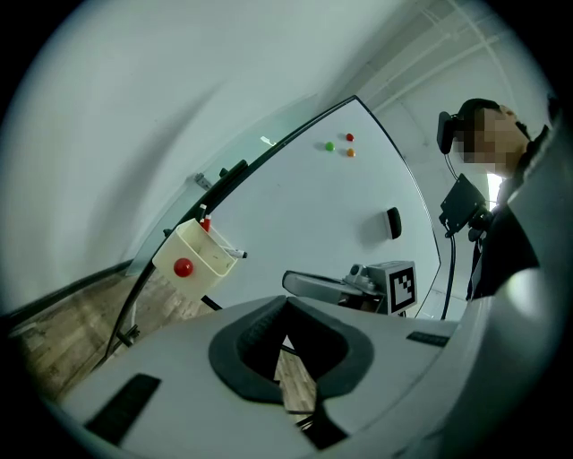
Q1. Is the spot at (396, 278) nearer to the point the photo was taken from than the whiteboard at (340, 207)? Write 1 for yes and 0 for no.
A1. 1

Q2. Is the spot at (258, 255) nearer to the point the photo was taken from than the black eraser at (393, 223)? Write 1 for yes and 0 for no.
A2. 1

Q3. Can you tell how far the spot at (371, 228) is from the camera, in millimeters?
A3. 407 millimeters

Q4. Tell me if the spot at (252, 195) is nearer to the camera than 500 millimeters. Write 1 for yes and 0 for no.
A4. 1

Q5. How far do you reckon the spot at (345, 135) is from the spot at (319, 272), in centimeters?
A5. 44.4 centimeters

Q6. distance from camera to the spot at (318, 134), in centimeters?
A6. 34.9 centimeters

